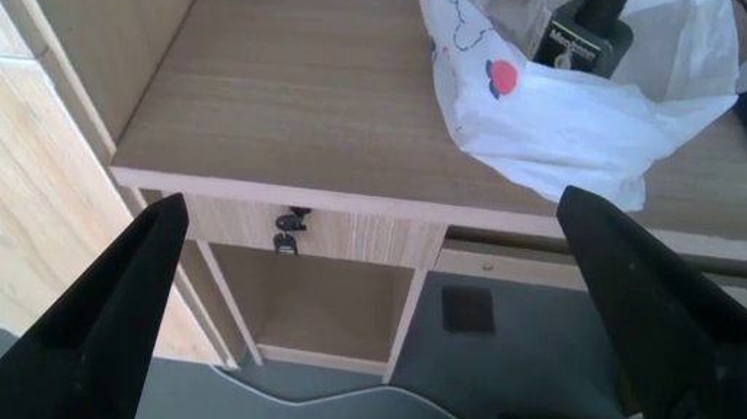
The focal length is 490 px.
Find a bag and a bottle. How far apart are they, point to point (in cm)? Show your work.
Bag: pixel (567, 128), depth ~ 35.9 cm
Bottle: pixel (586, 41), depth ~ 39.3 cm
Difference across the image ~ 8.6 cm
Depth difference = 39.3 - 35.9 = 3.4 cm
Total distance = sqrt(difference across the image**2 + depth difference**2) = sqrt(8.6**2 + 3.4**2) = 9.2 cm
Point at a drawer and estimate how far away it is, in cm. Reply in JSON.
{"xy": [373, 239], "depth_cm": 51.0}
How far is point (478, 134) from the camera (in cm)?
39.5
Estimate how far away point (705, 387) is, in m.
0.079
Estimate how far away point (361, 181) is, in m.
0.429
